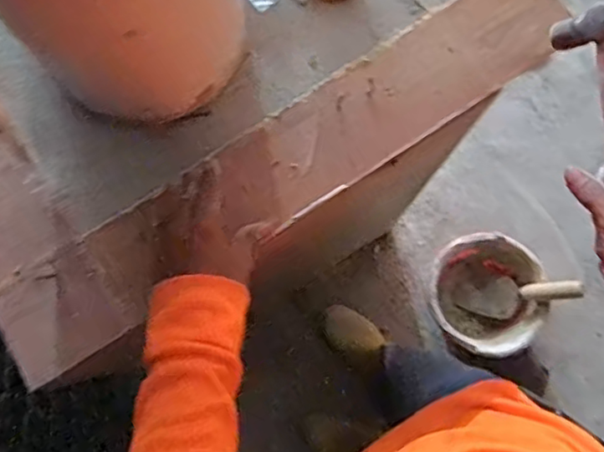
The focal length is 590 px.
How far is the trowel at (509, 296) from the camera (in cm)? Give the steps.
Edges: (456, 307), (582, 283)
True size ≈ 26.8 cm
Size in pixels = √((582 - 456)² + (307 - 283)²) = 128 px
Depth = focal length × true size / size in pixels = 590 × 26.8 / 128 = 123.5 cm
